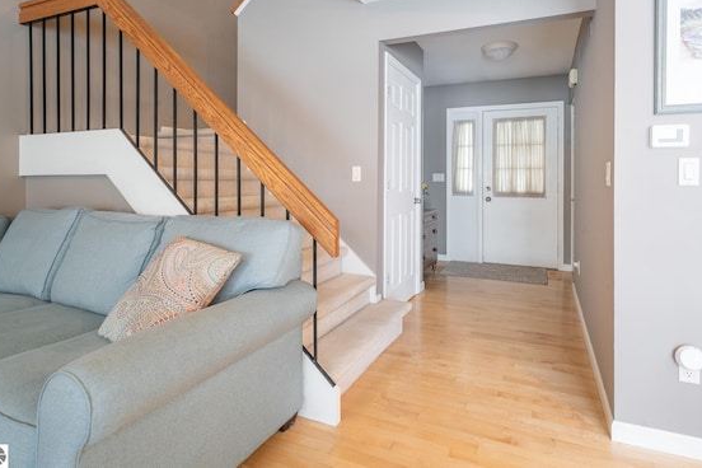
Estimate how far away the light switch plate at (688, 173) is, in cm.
156.1
